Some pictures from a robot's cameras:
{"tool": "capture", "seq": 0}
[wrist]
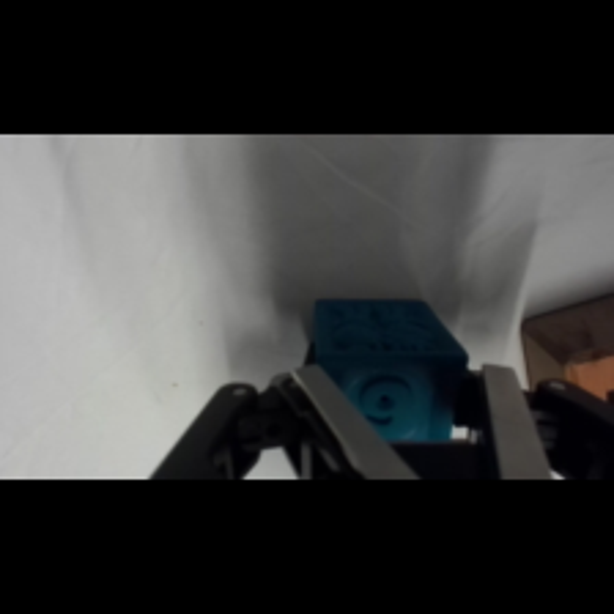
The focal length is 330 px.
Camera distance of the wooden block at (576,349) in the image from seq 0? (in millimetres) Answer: 140 mm.
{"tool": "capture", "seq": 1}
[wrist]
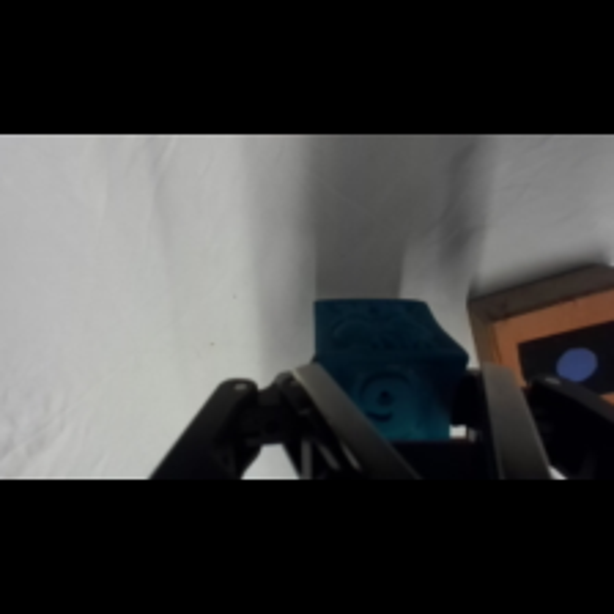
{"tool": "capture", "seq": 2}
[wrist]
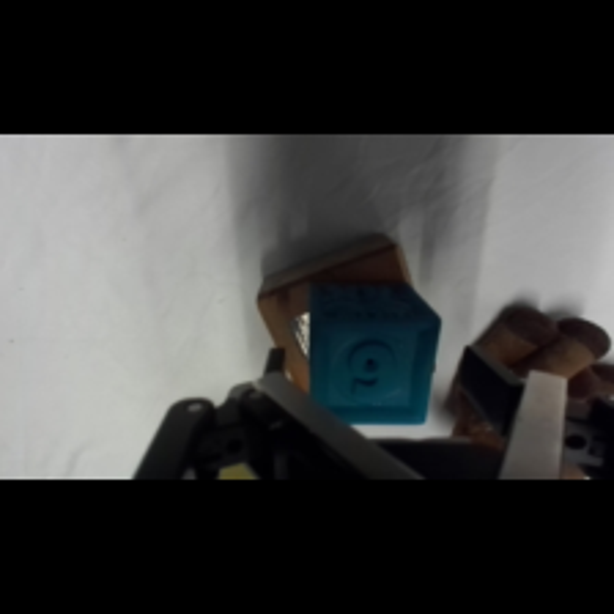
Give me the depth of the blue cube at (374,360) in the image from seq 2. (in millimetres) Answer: 150 mm.
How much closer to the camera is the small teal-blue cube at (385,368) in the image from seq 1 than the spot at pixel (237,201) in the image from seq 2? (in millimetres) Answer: 85 mm.
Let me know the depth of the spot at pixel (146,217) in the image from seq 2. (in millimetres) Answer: 208 mm.
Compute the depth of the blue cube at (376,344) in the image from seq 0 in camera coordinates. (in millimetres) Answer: 124 mm.
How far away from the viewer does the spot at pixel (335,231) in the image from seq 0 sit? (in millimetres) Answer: 153 mm.
